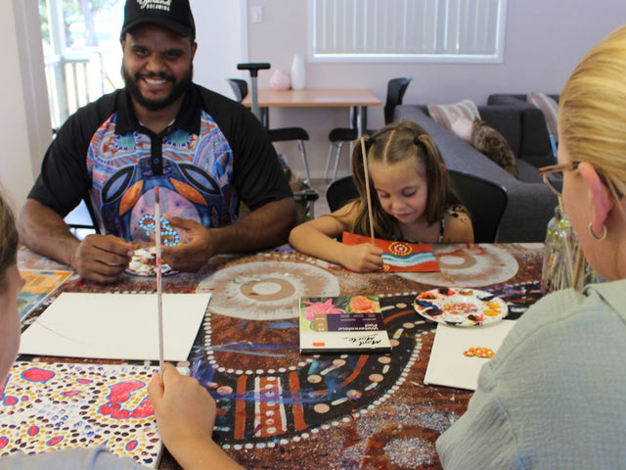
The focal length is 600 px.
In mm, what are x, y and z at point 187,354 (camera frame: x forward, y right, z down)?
(1047, -219, 209)

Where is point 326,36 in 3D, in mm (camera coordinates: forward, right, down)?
(5536, 119, -1810)

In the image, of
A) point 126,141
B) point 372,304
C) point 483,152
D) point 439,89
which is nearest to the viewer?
point 372,304

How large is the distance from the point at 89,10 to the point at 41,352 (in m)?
5.85

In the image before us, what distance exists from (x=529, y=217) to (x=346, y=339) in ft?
5.16

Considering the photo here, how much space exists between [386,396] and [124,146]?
1.18m

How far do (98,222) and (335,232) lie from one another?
2.61ft

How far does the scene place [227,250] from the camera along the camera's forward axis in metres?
1.56

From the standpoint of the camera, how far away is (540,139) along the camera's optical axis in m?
5.07

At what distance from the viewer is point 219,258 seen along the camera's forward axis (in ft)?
5.07

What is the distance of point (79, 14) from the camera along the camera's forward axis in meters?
6.03

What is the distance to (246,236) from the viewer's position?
1612 mm

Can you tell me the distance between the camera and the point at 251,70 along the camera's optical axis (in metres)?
3.53

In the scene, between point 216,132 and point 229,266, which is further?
point 216,132

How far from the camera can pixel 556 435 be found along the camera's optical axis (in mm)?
645

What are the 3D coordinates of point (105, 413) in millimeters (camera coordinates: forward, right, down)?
(879, -306, 263)

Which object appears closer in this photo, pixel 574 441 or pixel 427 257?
pixel 574 441

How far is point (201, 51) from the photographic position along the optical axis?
567cm

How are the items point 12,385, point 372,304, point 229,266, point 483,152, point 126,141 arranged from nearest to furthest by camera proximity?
point 12,385 < point 372,304 < point 229,266 < point 126,141 < point 483,152

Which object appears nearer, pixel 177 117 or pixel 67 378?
pixel 67 378

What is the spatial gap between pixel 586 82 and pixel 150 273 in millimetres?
1036

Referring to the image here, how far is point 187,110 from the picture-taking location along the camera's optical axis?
5.98ft

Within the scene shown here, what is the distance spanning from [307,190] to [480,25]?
392 cm
